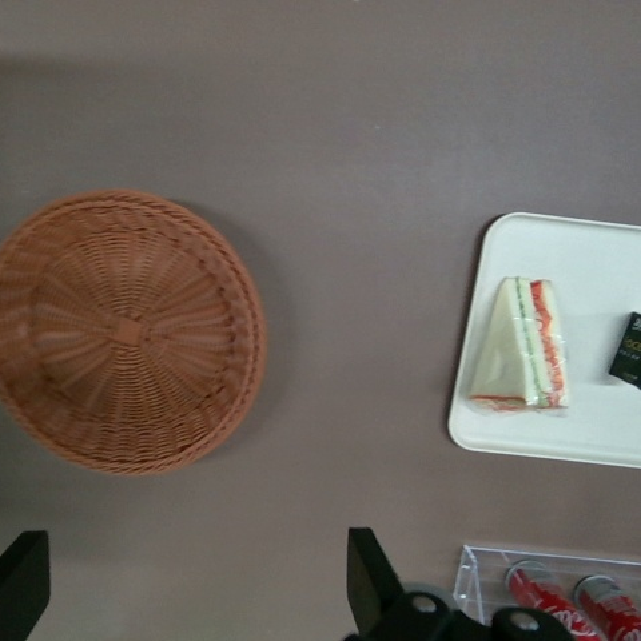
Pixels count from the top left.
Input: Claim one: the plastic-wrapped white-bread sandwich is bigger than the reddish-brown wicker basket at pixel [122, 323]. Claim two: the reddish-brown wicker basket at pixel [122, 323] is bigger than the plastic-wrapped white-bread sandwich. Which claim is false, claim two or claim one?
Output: claim one
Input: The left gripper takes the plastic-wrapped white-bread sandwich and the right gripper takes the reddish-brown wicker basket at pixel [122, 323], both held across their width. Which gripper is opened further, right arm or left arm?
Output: right arm
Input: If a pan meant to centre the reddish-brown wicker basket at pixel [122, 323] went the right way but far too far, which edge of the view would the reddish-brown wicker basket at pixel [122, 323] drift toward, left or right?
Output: right
